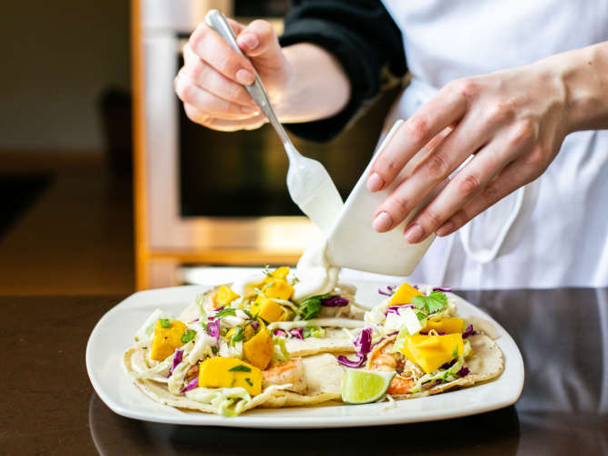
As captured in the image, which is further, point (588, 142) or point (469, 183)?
point (588, 142)

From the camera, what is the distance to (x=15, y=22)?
5.65 meters

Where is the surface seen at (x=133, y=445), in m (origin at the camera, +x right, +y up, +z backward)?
(-0.15, -0.20, -0.67)

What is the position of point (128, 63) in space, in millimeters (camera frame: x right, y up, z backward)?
(-1362, 1274, -5759)

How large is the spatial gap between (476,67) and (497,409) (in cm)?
78

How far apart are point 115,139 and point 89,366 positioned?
15.9 feet

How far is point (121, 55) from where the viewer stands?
5.74 metres

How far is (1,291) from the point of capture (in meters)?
3.32

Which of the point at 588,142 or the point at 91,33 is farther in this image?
the point at 91,33

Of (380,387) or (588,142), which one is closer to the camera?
(380,387)

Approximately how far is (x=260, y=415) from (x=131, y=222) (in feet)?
13.2

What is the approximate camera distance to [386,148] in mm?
803

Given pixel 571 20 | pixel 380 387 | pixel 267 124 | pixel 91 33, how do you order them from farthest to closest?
pixel 91 33, pixel 267 124, pixel 571 20, pixel 380 387

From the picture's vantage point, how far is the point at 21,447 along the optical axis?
0.67m

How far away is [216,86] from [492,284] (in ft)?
2.18

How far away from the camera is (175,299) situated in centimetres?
103

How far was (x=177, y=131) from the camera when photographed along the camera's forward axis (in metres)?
2.31

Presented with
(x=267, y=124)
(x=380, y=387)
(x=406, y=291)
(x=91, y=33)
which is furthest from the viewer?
(x=91, y=33)

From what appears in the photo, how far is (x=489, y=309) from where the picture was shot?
41.4 inches

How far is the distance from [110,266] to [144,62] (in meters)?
1.72

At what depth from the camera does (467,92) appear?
841 mm

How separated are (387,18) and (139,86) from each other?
1.07m

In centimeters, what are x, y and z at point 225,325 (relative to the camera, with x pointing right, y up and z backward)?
(-9, -11, -82)
